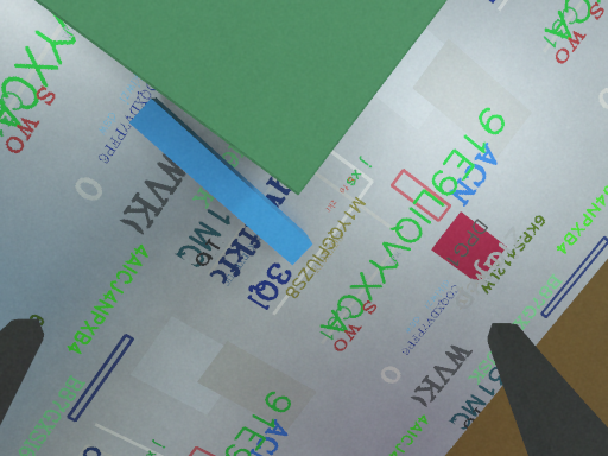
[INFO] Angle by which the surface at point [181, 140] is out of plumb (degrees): 90 deg
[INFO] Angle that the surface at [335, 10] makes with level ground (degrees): 0 deg
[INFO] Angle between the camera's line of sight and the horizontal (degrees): 73 deg
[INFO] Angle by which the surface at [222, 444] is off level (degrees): 0 deg
